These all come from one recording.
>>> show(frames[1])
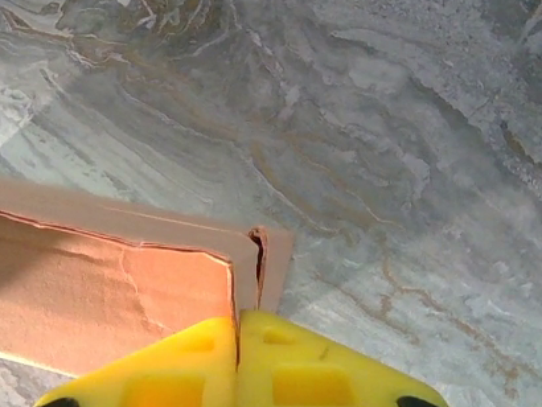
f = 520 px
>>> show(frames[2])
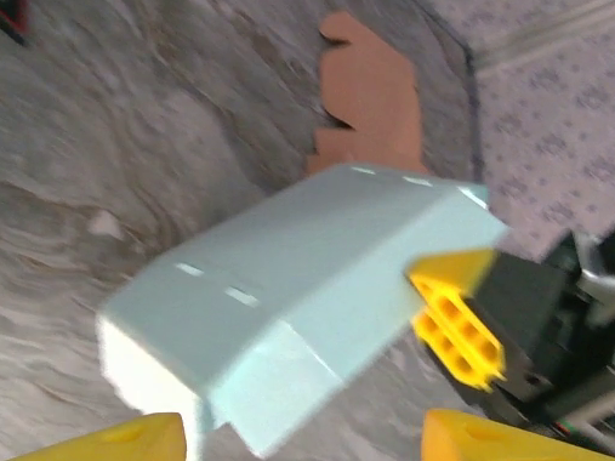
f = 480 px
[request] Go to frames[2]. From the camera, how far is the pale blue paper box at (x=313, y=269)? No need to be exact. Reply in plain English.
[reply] Looks like 9 in.
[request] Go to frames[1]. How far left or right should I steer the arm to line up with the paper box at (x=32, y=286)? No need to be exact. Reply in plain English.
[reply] Probably 2 in to the left.
